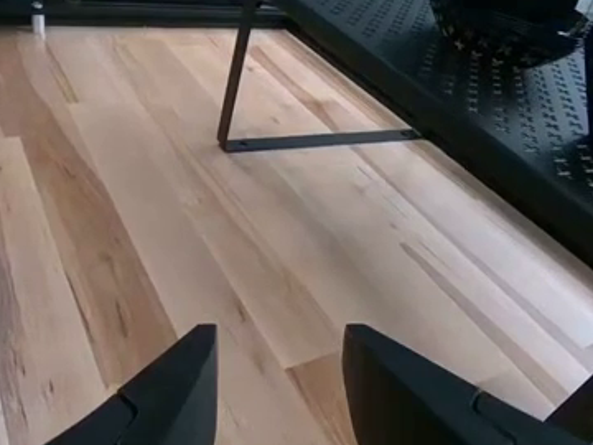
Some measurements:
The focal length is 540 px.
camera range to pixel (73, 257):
12 in
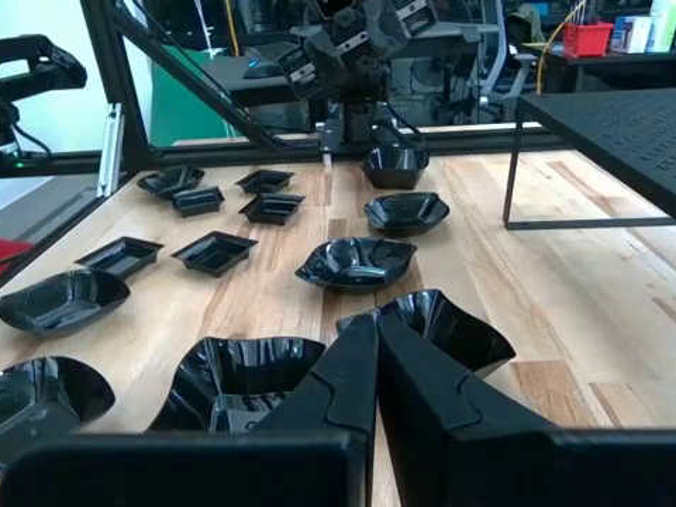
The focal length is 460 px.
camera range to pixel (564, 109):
15 in
